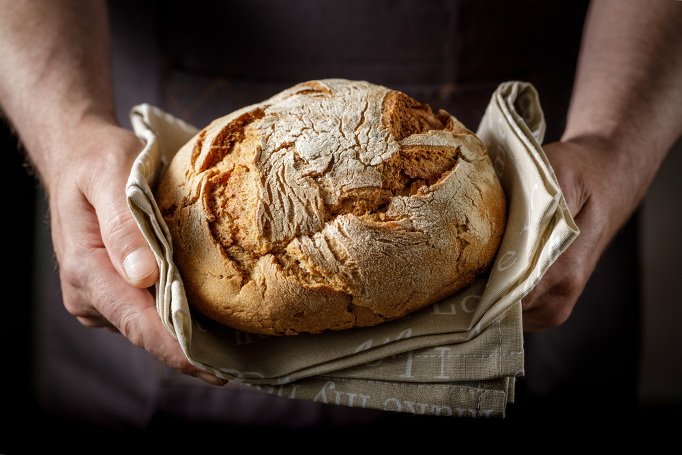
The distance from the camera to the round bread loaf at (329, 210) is 32.4 cm.
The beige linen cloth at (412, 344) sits 33.5 cm from the camera.
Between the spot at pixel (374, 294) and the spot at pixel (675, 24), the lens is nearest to the spot at pixel (374, 294).
